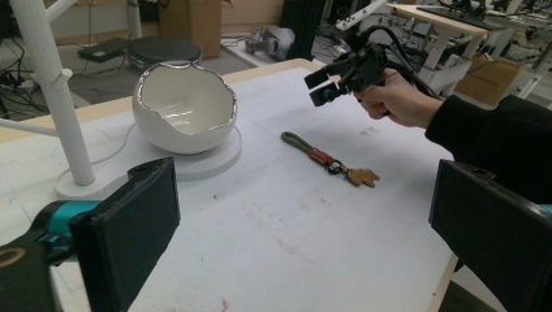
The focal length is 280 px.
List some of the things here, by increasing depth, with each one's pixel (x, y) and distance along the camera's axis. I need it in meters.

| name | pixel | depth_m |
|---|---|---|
| white round stand | [111, 172] | 0.351 |
| white ceramic bowl | [186, 108] | 0.424 |
| green keychain | [361, 176] | 0.437 |
| black round stool | [145, 52] | 1.206 |
| cardboard box | [197, 21] | 2.242 |
| cardboard box | [486, 81] | 2.730 |

